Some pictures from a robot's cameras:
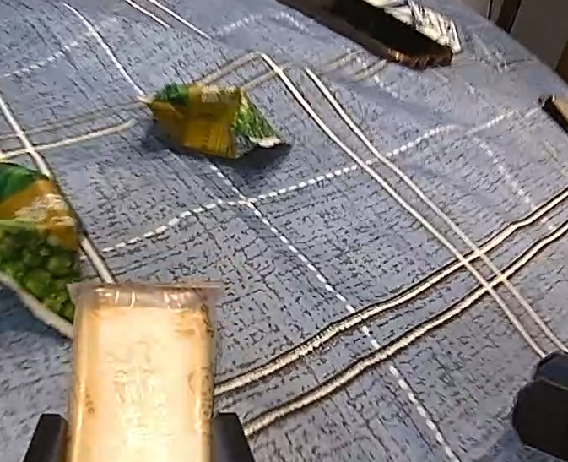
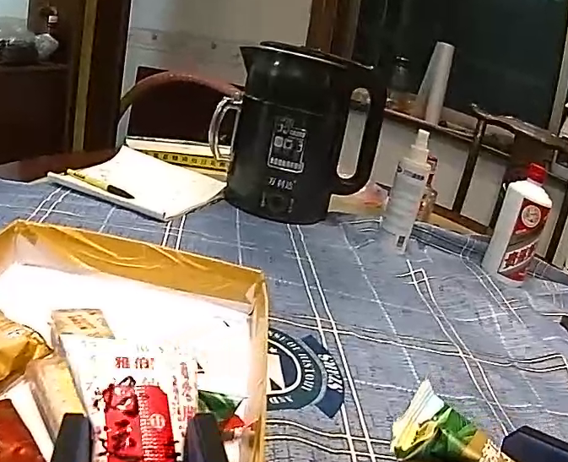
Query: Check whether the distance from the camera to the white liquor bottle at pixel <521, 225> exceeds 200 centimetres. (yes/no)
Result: no
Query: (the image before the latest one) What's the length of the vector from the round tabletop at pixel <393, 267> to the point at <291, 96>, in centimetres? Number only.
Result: 11.3
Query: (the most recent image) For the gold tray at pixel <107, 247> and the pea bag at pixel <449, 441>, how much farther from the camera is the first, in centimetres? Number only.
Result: 29.0
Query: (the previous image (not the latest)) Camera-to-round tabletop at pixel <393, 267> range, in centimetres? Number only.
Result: 20.4
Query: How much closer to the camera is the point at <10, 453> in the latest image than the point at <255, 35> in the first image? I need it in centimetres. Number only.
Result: 12.9
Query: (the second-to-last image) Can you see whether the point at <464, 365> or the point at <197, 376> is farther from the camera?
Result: point at <464, 365>
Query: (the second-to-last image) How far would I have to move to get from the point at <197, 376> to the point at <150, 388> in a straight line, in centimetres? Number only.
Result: 1.2
